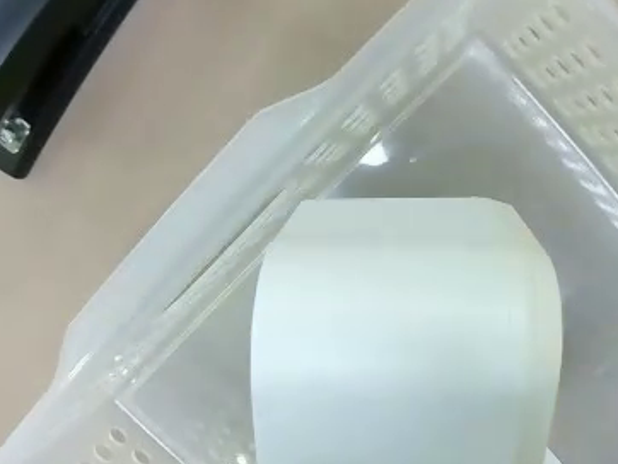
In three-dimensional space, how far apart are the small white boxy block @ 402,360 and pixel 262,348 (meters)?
It's about 0.019 m.
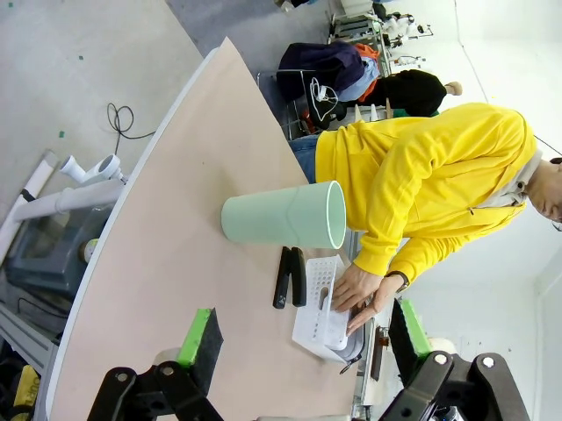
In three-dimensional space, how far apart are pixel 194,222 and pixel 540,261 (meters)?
It's about 3.676 m.
